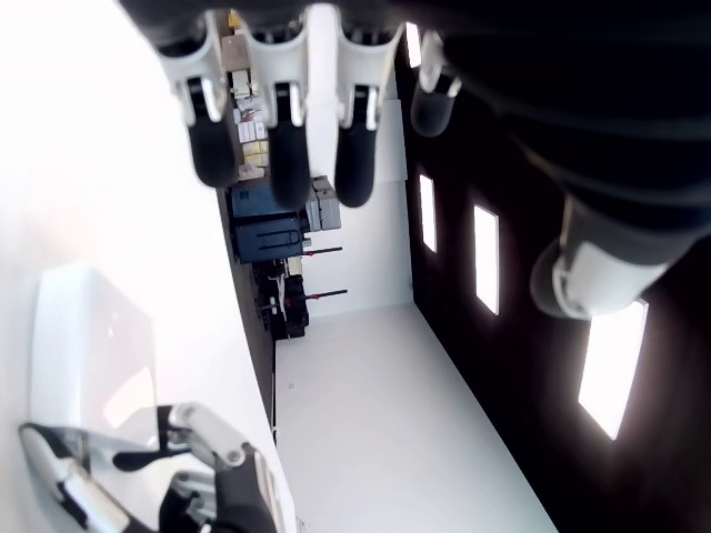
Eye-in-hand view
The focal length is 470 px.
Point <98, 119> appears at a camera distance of 21.8 cm.
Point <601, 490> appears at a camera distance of 256.3 cm.
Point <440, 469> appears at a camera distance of 328.1 cm.
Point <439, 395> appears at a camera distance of 403.9 cm.
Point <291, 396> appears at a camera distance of 405.1 cm.
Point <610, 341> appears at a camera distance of 219.6 cm.
